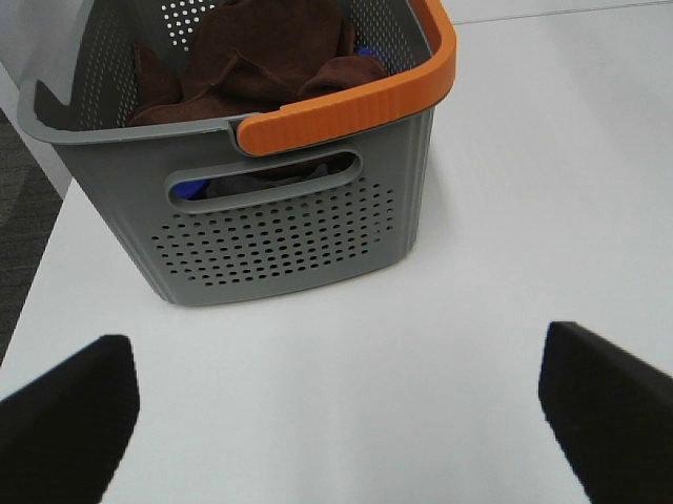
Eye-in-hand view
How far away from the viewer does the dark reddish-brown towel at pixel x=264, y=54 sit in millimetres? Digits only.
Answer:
562
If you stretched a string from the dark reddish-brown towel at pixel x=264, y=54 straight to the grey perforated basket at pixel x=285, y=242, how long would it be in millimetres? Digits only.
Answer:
276
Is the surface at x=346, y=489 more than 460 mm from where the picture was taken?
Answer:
no
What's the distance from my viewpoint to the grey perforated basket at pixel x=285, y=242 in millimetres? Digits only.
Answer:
374
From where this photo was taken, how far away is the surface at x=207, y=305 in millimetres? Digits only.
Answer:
426
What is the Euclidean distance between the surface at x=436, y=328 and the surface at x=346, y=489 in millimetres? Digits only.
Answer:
135
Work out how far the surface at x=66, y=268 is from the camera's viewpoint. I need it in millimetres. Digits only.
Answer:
472
